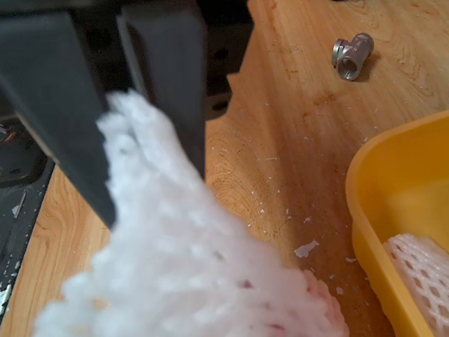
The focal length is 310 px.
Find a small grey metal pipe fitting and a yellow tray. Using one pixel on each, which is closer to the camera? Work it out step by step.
Small grey metal pipe fitting: at (352, 51), depth ≈ 32.8 cm
Yellow tray: at (426, 171), depth ≈ 23.6 cm
Compare the depths: 23.6 < 32.8
Answer: yellow tray
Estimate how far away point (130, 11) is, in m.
0.077
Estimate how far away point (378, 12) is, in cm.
41.3
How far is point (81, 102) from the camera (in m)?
0.074
